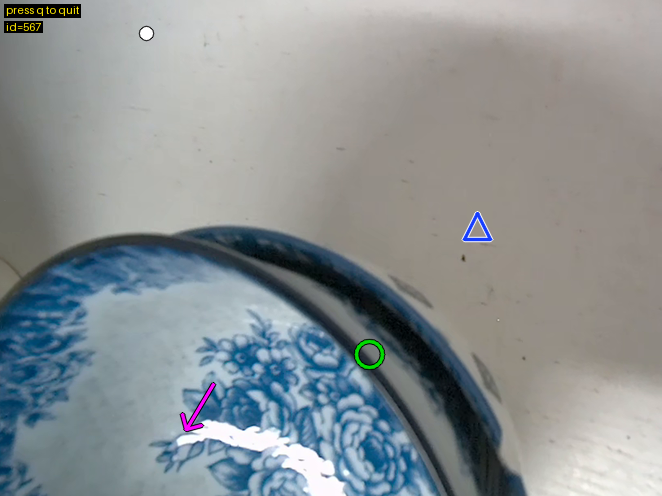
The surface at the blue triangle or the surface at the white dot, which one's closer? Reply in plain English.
The closer one is the surface at the blue triangle.
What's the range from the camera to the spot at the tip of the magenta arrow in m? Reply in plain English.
About 0.144 metres.
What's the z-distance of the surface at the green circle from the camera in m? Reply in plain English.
0.079 metres, roughly.
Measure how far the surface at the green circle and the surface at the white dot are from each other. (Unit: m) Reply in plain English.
About 0.145 metres.
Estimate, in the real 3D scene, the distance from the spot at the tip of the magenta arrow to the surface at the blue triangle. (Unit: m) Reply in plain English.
They're about 0.086 metres apart.
